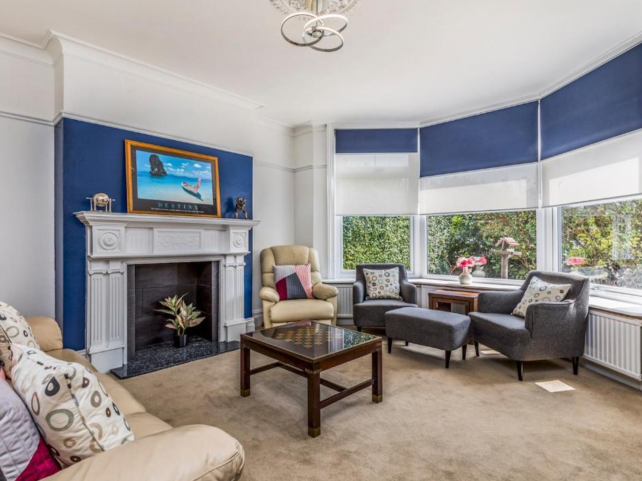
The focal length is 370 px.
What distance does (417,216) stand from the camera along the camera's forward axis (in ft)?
17.0

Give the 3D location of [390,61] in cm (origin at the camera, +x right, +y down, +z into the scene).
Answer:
(65, -168, 350)

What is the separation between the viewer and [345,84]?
399 centimetres

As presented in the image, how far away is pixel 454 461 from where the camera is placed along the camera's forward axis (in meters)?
2.03

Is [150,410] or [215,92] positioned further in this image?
[215,92]

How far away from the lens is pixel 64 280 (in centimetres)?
313

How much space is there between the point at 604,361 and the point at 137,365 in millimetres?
4055

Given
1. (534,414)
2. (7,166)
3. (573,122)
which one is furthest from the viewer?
(573,122)

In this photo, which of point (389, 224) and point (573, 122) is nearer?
point (573, 122)

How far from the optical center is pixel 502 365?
3.52 metres

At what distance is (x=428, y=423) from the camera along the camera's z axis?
243 cm

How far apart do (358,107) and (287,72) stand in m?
1.26

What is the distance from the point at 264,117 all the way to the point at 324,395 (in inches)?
143

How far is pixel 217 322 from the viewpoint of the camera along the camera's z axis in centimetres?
423

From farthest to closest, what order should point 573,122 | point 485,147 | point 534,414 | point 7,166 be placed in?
point 485,147, point 573,122, point 7,166, point 534,414

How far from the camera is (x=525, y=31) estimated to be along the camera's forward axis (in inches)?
118

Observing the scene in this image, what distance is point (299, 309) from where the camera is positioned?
4147 mm

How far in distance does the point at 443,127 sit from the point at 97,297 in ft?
14.6

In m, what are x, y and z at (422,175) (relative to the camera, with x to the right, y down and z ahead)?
(1.38, -0.90, 5.12)

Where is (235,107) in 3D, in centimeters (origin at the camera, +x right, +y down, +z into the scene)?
(-103, -161, 447)

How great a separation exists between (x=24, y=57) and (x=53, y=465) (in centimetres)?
355

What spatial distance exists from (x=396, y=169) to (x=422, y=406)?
10.9ft

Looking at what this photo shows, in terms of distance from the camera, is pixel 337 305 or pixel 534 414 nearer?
pixel 534 414
